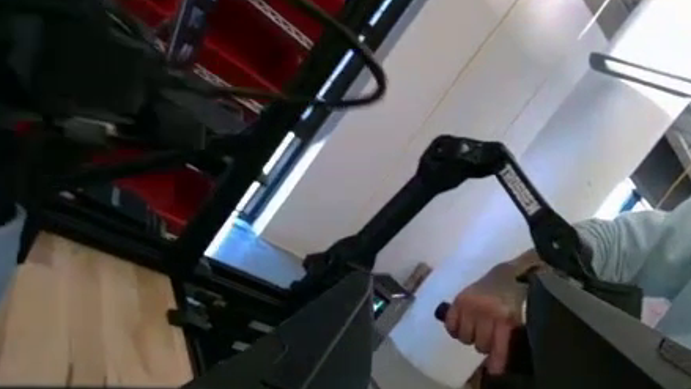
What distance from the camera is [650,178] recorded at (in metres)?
3.964

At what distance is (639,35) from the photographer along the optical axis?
3.215 metres

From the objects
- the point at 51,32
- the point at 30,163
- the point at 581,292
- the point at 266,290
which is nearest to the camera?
the point at 581,292

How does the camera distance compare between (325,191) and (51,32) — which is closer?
(51,32)

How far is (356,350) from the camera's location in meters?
0.081

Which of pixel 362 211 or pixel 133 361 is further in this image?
pixel 362 211

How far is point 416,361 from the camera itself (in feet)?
10.945

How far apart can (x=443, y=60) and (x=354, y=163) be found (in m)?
0.895

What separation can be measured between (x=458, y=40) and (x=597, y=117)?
1115 mm

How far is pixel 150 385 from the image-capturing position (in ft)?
1.787

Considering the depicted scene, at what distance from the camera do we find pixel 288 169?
3.451m

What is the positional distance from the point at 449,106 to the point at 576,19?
1084 millimetres

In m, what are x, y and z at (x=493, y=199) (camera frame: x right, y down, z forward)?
(1.061, 0.033, 3.561)

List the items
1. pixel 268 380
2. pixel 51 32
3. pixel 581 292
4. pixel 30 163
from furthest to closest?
pixel 30 163, pixel 51 32, pixel 581 292, pixel 268 380

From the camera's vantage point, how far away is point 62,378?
0.483 meters

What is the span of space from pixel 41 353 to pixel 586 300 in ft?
1.772

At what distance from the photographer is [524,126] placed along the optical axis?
353.9 cm

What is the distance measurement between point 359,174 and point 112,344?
115.13 inches

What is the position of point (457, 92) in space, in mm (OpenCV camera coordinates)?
(761, -693, 3417)

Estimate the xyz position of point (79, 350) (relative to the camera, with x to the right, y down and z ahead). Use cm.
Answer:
(-26.3, 15.6, 53.0)

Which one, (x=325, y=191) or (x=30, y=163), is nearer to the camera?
(x=30, y=163)

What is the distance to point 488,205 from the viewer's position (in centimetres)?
351.6

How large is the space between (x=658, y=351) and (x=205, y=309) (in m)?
0.756
